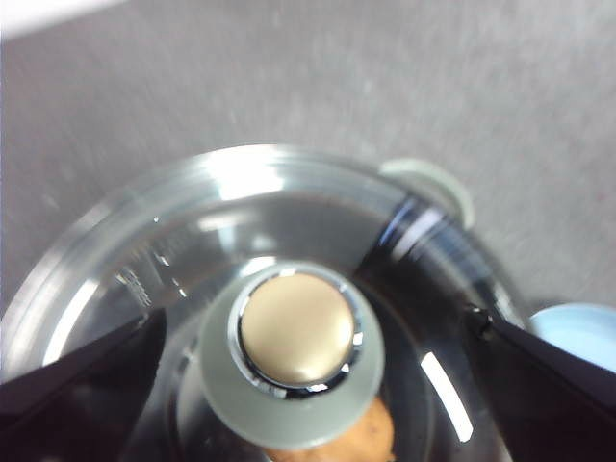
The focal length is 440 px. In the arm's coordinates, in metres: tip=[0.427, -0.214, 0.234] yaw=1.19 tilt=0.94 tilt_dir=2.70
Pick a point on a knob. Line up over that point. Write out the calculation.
Knob: at (294, 356)
Where the gripper would land: (310, 341)
Offset right in the image ≈ -0.006 m
Offset up in the image ≈ -0.004 m
Image right, in the arm's axes = (cos(yaw), sin(yaw)) = (cos(1.19), sin(1.19)) = (0.372, 0.928)
Image up, in the arm's axes = (-sin(yaw), cos(yaw)) = (-0.928, 0.372)
Move = offset right · image right + offset up · image up = -0.006 · (0.372, 0.928) + (-0.004) · (-0.928, 0.372) = (0.001, -0.007) m
Target = tip + move = (0.427, -0.214) + (0.001, -0.007) = (0.428, -0.221) m
Distance to move = √(0.001² + (-0.007)²) = 0.007 m
Lined up to begin with (within 0.02 m)? 0.007 < 0.02, so yes
